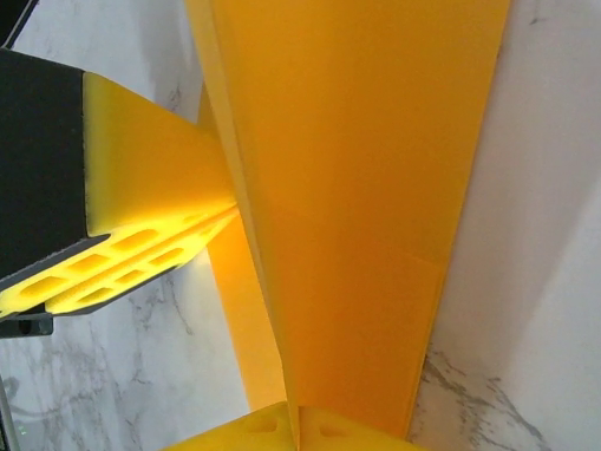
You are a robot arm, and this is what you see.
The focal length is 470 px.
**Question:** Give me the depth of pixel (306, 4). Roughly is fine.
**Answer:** 11 centimetres

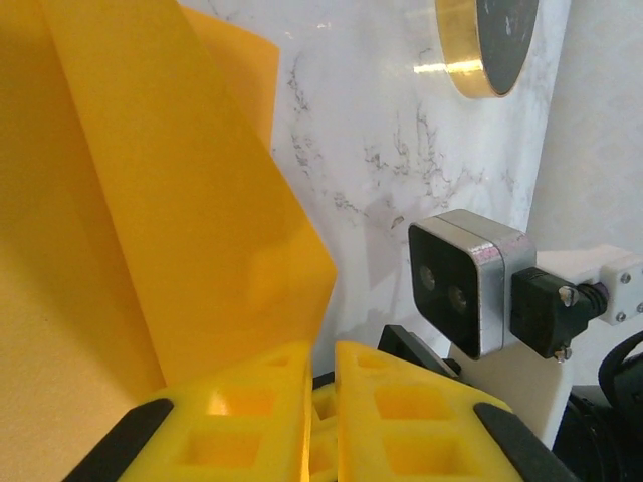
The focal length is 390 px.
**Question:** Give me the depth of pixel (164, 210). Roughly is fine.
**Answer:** 9 centimetres

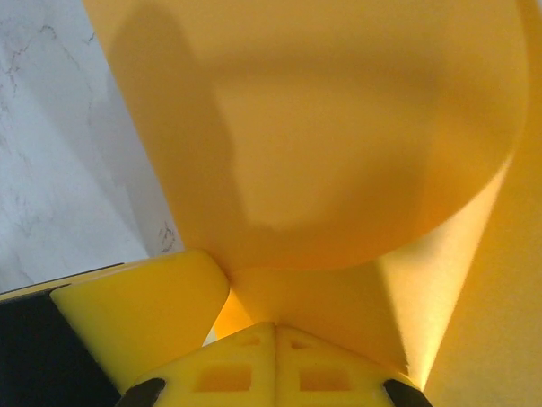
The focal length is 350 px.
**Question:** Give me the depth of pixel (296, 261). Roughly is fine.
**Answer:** 8 centimetres

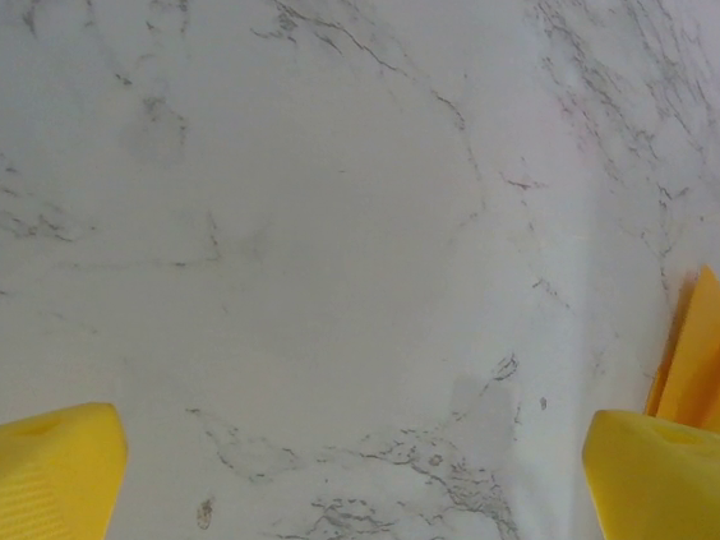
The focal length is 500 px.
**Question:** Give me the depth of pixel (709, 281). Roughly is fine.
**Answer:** 27 centimetres

